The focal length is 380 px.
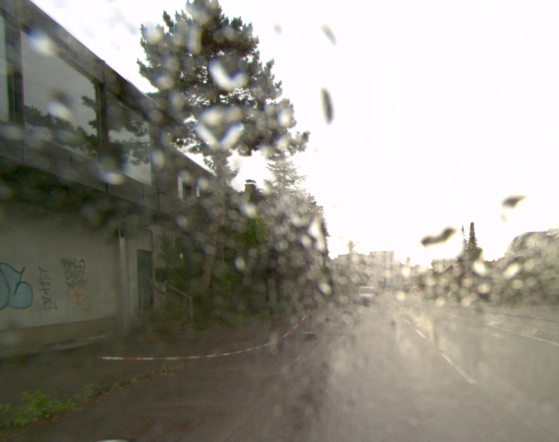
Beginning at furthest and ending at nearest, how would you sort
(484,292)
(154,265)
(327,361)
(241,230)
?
(484,292)
(241,230)
(154,265)
(327,361)

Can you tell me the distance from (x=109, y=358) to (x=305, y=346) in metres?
4.87

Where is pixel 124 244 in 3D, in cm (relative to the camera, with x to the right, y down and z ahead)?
(-476, 92, 1419)

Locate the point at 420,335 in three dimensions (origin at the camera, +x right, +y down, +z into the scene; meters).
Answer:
(5.10, 4.06, 12.73)

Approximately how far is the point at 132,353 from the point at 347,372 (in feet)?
19.2

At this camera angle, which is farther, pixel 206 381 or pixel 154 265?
pixel 154 265

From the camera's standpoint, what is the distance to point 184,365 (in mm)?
8760

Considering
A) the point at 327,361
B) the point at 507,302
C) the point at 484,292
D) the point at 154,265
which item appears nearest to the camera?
the point at 327,361

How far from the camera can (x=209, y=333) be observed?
14.5m

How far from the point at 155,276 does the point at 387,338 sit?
890 cm

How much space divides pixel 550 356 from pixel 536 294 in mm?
35064

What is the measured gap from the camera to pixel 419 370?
7122mm

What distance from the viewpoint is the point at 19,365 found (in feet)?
30.1

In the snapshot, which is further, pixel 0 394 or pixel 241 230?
pixel 241 230

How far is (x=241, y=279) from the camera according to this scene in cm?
2041

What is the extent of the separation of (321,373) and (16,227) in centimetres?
799

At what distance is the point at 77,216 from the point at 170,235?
5075 mm

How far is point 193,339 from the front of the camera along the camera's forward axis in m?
13.1

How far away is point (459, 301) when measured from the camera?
50435 mm

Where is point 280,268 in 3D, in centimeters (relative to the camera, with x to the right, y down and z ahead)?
(17, 230, 1862)

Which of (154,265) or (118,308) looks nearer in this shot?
(118,308)

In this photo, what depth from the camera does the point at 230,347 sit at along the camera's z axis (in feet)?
36.8

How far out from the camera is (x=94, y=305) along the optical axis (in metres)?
12.8
